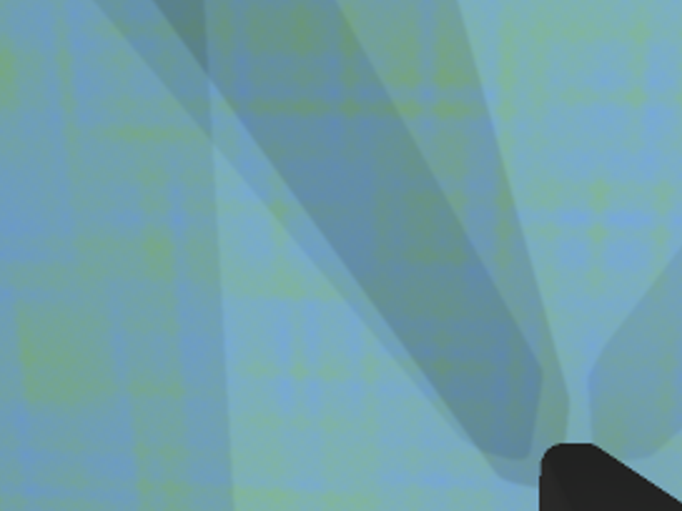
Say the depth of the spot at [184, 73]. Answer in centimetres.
The depth is 13.5cm.

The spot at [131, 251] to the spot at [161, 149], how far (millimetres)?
~11mm

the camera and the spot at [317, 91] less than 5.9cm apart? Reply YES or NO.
NO

